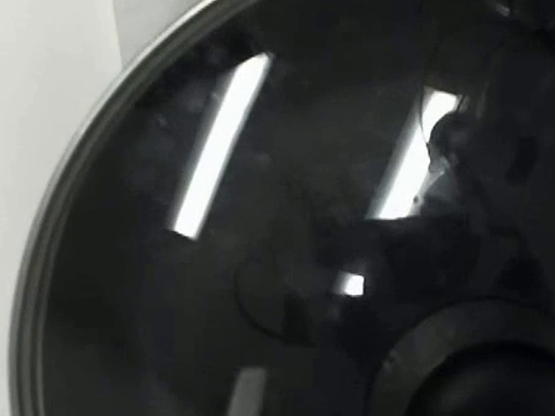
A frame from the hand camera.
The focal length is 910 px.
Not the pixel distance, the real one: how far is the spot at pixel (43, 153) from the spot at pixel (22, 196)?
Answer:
Going straight from the spot at pixel (43, 153) to the spot at pixel (22, 196) covers 19 mm.
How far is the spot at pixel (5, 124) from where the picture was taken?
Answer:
The z-distance from the camera to the spot at pixel (5, 124) is 370 mm.
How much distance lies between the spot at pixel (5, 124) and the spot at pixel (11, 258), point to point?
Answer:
The spot at pixel (11, 258) lies at a distance from the spot at pixel (5, 124) of about 53 mm.
